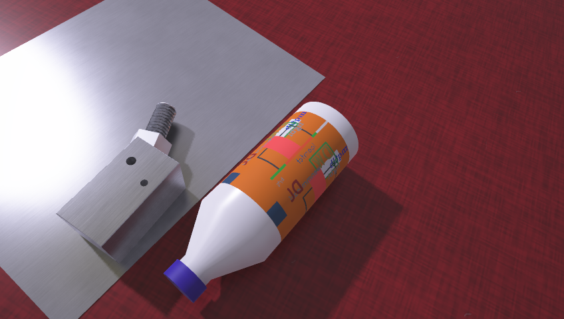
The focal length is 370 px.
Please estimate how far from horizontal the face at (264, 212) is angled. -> 26°
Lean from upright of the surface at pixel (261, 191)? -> 85°
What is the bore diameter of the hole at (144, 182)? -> 6 millimetres
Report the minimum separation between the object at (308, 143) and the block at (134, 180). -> 32 millimetres
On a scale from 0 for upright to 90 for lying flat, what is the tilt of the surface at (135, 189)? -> 90°
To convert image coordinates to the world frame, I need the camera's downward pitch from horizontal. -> 60°
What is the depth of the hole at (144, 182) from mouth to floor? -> 5 millimetres
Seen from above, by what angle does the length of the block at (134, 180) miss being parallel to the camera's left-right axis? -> 58°
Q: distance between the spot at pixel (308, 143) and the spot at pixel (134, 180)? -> 137 millimetres
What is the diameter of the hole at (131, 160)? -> 8 millimetres
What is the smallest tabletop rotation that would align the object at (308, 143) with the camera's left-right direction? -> 51°
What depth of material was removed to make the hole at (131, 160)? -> 10 millimetres
